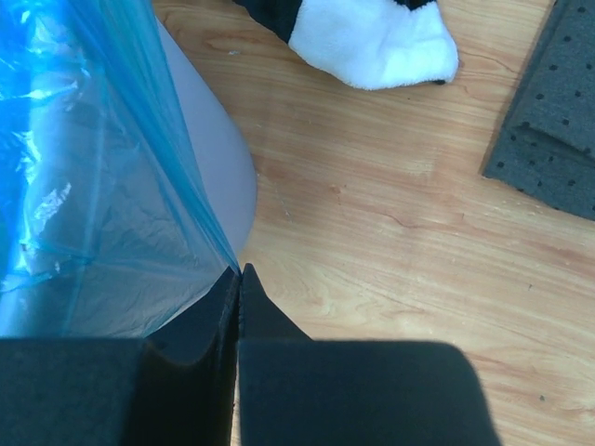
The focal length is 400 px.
the surface at (302, 207) depth: 328 mm
farther from lens, the surface at (393, 282) or the surface at (188, 340): the surface at (393, 282)
sensor-to-surface at (554, 308) distance: 309 mm
real distance the surface at (188, 340) to the surface at (393, 282): 263 mm
